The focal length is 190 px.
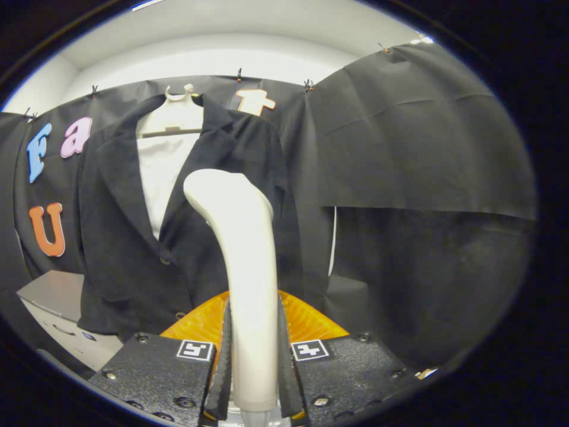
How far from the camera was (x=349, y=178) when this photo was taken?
69.0 centimetres

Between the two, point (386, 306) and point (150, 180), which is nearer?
point (150, 180)

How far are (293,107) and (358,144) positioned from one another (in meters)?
0.484

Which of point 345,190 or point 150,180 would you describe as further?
point 345,190

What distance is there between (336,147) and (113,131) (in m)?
0.756

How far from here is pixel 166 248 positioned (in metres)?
0.236

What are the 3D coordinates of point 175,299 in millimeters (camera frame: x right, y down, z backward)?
(-168, 160, -238)

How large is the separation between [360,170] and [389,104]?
0.307 m

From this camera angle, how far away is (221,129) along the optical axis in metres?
0.280

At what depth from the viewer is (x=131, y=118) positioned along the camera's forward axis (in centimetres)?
21.5

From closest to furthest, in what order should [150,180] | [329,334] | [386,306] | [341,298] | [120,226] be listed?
[329,334] → [120,226] → [150,180] → [386,306] → [341,298]

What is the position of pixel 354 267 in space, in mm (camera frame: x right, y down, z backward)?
(331, 281, -807)

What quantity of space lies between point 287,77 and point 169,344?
1213mm

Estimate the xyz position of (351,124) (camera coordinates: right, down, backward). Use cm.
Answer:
(27.4, -38.9, -63.3)

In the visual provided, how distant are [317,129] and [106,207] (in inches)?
35.30

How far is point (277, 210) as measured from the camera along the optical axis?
0.329 metres

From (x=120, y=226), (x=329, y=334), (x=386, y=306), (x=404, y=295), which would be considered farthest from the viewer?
(x=386, y=306)

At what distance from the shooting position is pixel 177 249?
0.247m

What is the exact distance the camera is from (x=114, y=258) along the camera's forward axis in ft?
0.661

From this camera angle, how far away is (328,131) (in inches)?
30.01

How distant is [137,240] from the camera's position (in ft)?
0.711

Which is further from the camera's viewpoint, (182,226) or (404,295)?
(404,295)

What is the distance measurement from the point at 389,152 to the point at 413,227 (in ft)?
0.903
